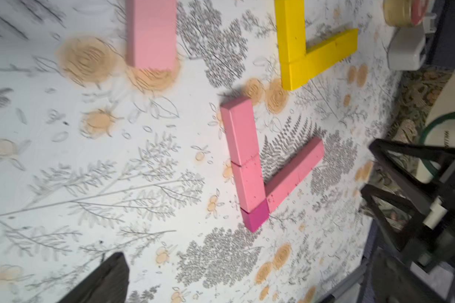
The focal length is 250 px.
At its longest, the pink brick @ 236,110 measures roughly 6 cm.
